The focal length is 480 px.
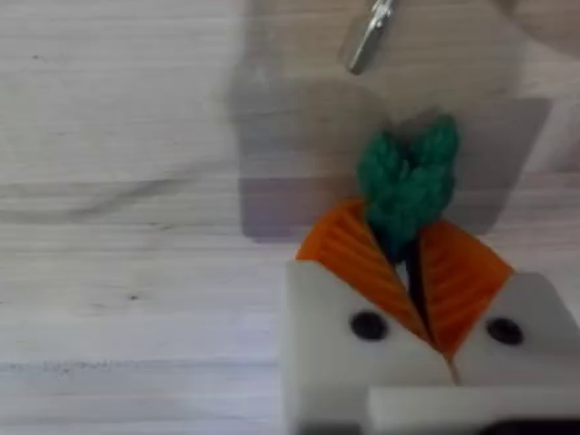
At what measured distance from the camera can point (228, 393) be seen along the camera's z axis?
260 mm

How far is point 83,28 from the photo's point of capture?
135 millimetres

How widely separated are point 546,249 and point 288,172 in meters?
0.112

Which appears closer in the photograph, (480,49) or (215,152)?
(480,49)

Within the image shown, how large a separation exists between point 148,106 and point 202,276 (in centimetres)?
7.9

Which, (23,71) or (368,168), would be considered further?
(368,168)

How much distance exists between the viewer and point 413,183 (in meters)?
0.171

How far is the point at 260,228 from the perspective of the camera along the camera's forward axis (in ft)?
0.611

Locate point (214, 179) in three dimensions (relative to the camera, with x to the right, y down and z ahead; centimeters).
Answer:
(-2.7, -1.3, 17.1)

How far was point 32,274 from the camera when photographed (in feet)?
0.642

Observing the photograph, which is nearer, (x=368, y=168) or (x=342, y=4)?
(x=342, y=4)

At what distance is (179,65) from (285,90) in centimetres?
3.3

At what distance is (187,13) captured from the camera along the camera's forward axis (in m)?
0.134

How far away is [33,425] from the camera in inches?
10.70

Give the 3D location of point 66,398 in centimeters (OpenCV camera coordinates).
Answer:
(-12.2, 9.9, 25.6)

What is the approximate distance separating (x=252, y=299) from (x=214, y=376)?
0.209ft

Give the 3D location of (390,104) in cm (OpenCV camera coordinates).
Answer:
(3.2, -3.6, 15.7)

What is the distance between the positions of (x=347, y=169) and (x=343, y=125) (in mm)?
17

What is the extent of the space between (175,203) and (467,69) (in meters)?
0.107

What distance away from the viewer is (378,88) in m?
0.149

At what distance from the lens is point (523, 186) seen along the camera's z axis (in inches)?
6.96

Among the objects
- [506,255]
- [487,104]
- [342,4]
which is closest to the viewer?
[342,4]

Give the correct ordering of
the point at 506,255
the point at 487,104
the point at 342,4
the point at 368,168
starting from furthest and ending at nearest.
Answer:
the point at 506,255 → the point at 368,168 → the point at 487,104 → the point at 342,4
